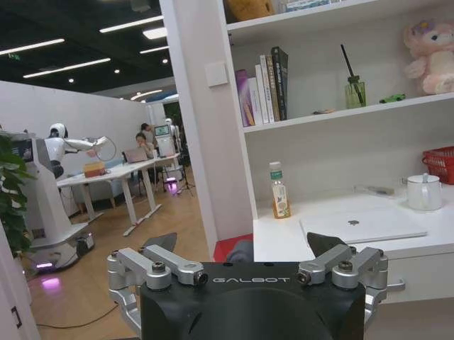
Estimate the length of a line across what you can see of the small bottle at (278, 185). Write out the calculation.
Physical size ~ 20.4 cm
Opposite edges: (275, 162), (283, 218)
Size in the image = sqrt((283 - 275)**2 + (218 - 162)**2) = 57 px
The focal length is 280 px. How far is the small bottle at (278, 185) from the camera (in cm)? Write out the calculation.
Distance = focal length * physical size / size in the image = 280 * 20.4 / 57 = 100.2 cm
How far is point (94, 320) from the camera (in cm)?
182.7
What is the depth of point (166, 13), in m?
1.136
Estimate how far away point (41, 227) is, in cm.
259.7
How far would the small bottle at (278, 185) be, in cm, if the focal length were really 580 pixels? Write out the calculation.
Distance = focal length * physical size / size in the image = 580 * 20.4 / 57 = 207.6 cm
